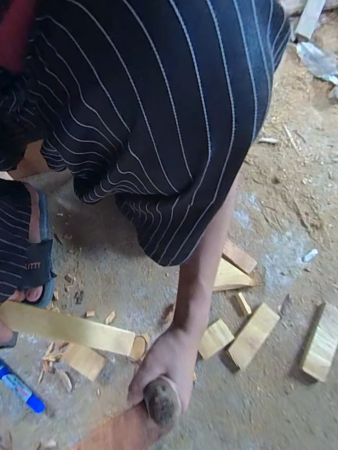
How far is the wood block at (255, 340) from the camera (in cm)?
47.9
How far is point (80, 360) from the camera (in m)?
0.451
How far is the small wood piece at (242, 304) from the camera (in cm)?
49.8
